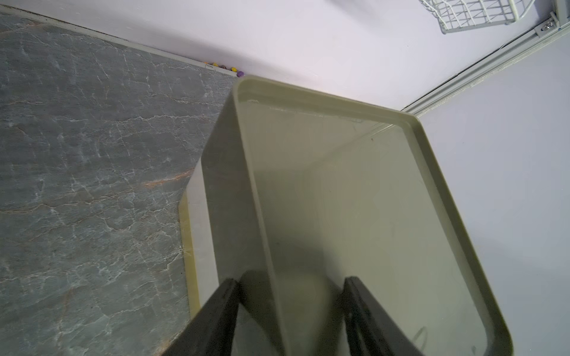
Given the spot at (455,43) and the olive cabinet located at (355,200), the farther one from the lens is the spot at (455,43).
Seen from the camera, the spot at (75,164) lies at a depth of 8 inches.
In the real scene, the spot at (393,159) and the spot at (115,235) are separated by 11 inches, point to point.
